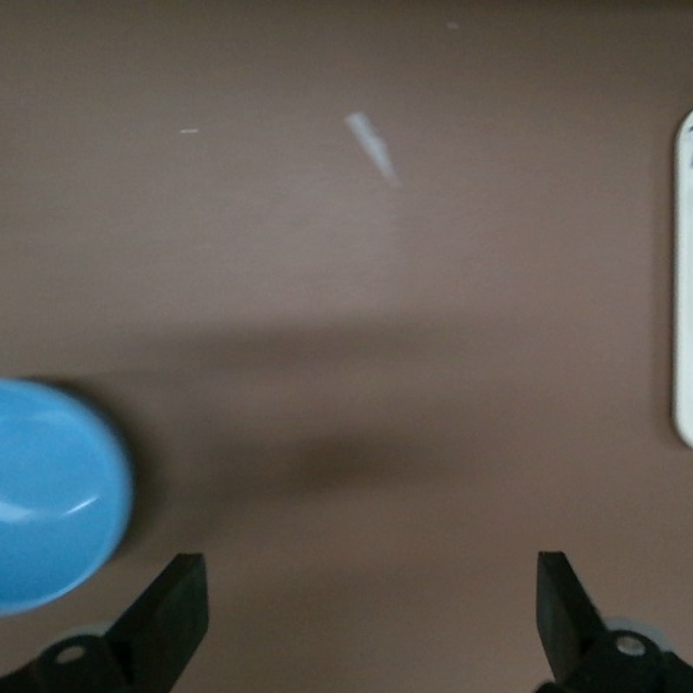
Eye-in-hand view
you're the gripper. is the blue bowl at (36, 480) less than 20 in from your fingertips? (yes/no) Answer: yes
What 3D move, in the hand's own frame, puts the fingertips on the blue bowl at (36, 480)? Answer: left: 8.8 in, down: 1.3 in, forward: 7.2 in
